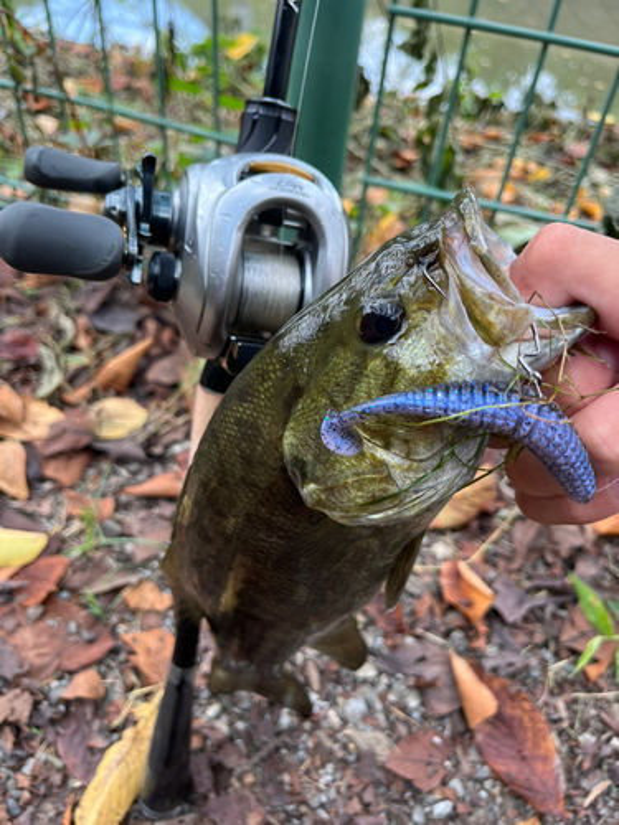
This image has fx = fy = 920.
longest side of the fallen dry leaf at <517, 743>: 4.0 inches
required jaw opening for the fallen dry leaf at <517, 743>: 1.4 inches
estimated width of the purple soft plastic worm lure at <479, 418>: 0.5 inches
